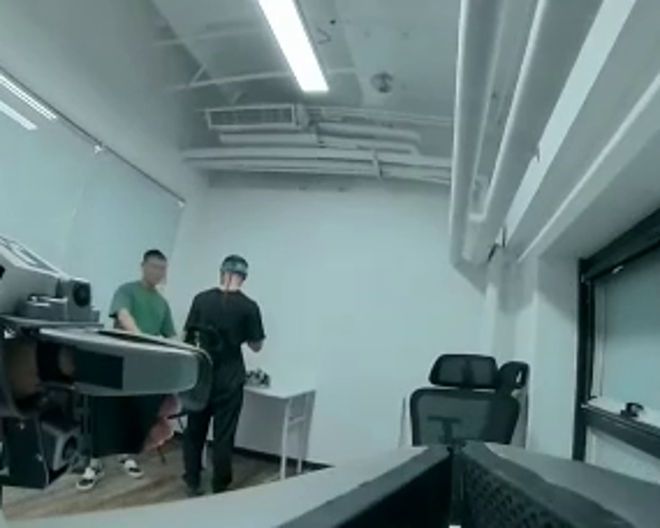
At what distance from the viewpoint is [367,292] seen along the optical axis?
3.28 metres

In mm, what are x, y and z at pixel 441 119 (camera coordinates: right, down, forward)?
(901, -1284, 2829)

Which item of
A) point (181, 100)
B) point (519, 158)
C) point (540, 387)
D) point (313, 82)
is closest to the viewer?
point (519, 158)

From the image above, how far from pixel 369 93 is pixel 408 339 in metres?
2.24

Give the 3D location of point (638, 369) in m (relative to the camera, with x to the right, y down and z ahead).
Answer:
(1.303, 0.482, 1.080)

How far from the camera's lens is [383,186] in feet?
11.53

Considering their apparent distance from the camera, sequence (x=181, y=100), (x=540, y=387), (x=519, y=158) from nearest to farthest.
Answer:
(x=519, y=158)
(x=540, y=387)
(x=181, y=100)

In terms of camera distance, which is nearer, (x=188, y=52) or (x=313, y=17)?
(x=313, y=17)

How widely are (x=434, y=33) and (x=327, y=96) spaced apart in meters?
1.25

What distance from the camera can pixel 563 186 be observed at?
138.2 centimetres

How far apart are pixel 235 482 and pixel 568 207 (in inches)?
119.96

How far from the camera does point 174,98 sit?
3.46 m

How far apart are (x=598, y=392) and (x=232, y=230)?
359.1 centimetres

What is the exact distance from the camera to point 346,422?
3063 mm

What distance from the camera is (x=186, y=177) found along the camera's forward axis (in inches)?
150.46

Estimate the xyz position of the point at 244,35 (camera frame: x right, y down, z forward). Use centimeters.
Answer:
(-81.0, -183.7, 274.2)

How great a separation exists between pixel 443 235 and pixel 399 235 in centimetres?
42.6

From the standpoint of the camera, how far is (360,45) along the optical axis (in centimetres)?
253.1

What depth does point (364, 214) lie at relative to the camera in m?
3.49

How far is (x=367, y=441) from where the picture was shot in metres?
2.97

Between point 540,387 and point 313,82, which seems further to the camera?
point 313,82

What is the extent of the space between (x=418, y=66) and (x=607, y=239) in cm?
204.4

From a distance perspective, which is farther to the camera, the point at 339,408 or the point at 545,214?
the point at 339,408
